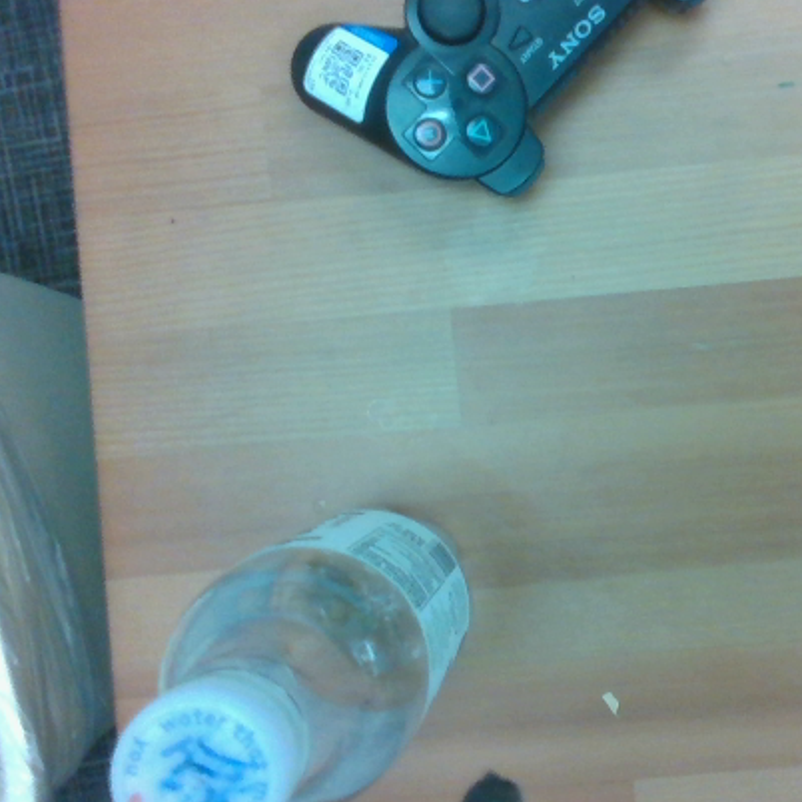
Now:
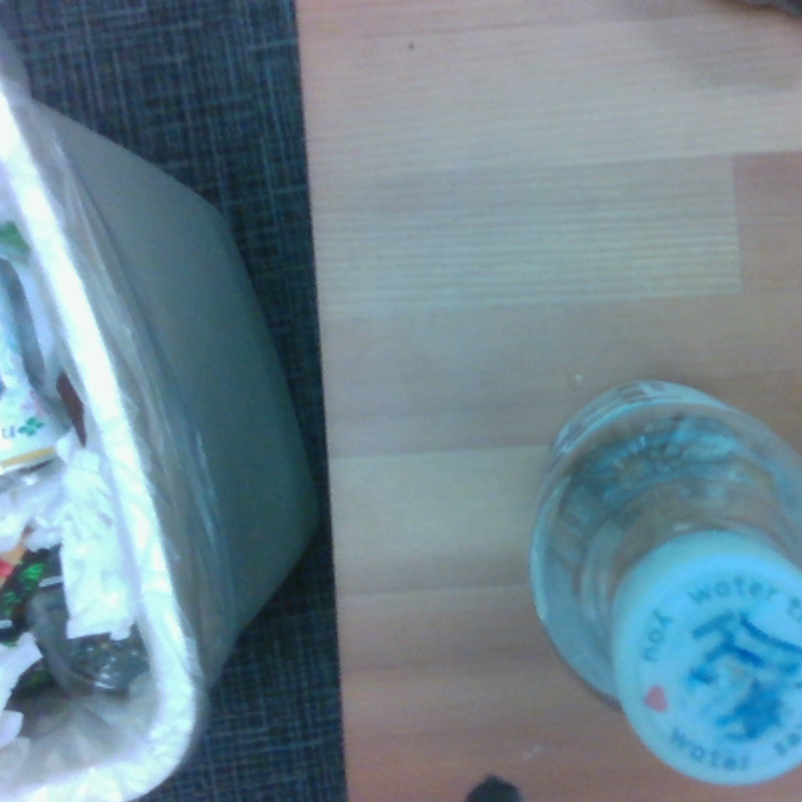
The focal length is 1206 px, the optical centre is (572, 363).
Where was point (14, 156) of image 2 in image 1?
out of view
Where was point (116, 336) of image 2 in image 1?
out of view
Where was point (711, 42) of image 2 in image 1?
[430, 213]
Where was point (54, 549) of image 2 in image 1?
out of view
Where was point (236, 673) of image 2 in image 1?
hidden
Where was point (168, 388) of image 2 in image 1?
[24, 504]
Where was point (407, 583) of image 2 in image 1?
hidden
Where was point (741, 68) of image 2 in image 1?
[456, 234]
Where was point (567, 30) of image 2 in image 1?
[307, 206]
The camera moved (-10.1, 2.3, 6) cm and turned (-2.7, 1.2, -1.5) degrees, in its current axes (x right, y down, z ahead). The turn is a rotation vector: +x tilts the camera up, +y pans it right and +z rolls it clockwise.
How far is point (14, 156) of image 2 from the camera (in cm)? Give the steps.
Match in image 1: out of view, so can't triangulate
Estimated depth ≈ 45.0 cm
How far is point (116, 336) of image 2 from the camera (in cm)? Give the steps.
Match in image 1: out of view, so can't triangulate
Estimated depth ≈ 46.1 cm
